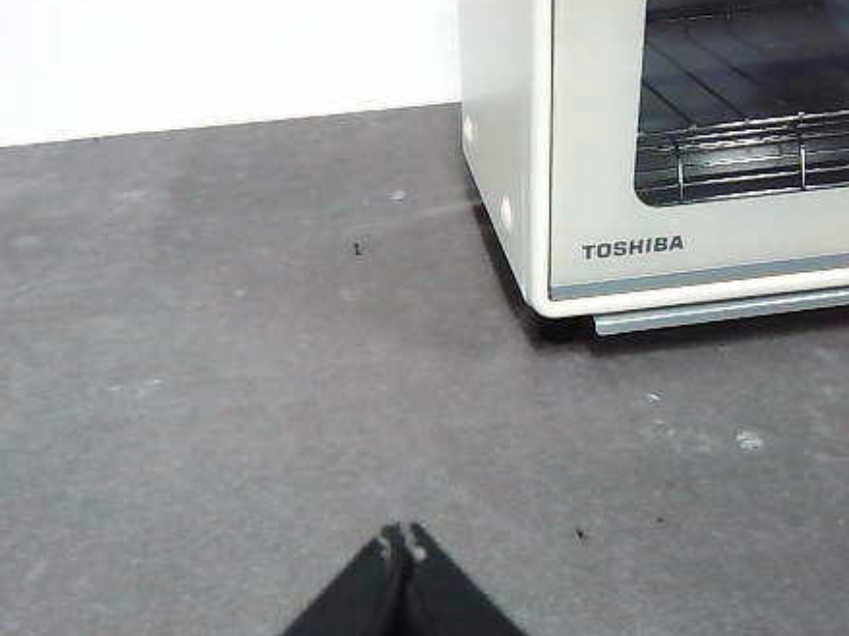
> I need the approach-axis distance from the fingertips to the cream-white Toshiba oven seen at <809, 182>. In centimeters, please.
25.1 cm.
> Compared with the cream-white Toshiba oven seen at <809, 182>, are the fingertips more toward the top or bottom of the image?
Bottom.
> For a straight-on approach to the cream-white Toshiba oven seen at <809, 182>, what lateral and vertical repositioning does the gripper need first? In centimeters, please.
16.1 cm right and 2.0 cm up.
